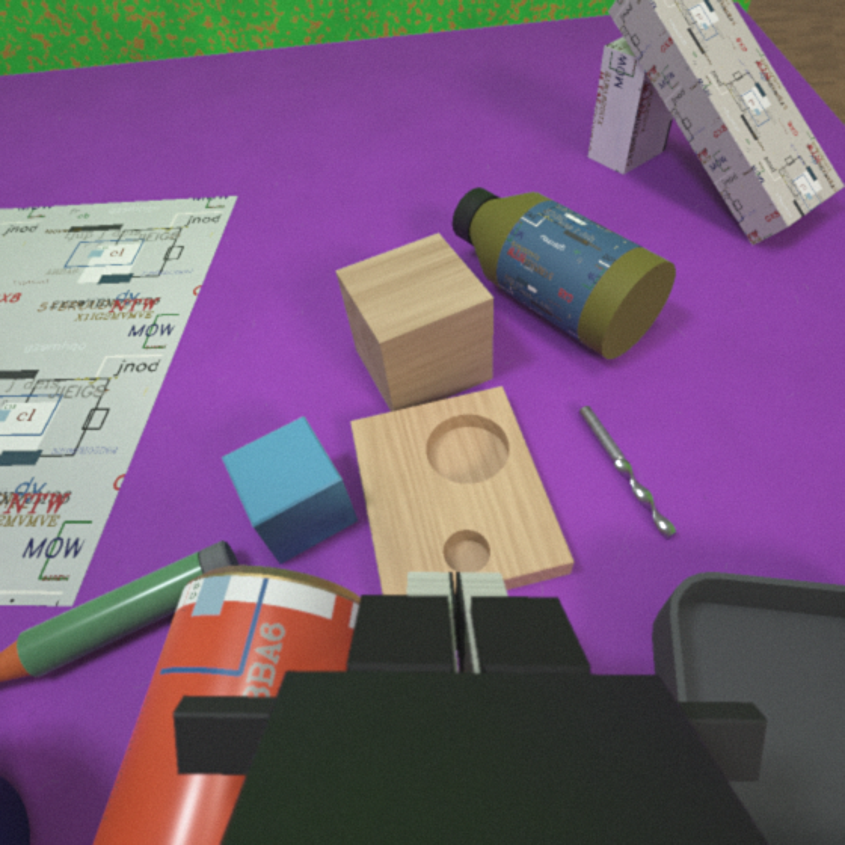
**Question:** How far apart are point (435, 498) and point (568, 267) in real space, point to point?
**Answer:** 4.9 inches

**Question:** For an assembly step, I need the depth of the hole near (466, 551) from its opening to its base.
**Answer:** 0.4 inches

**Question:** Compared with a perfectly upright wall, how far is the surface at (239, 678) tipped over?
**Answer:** 81 degrees

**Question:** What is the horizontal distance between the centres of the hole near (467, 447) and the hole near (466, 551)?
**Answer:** 1.9 inches

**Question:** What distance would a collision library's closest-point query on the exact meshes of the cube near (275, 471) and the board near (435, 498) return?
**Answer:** 0.2 inches

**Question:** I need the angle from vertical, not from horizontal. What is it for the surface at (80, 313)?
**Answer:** 90 degrees

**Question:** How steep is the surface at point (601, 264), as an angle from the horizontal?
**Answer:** 24 degrees

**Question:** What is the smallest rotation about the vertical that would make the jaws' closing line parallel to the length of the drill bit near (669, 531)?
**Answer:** 69 degrees

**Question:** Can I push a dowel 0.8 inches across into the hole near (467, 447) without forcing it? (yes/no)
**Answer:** yes

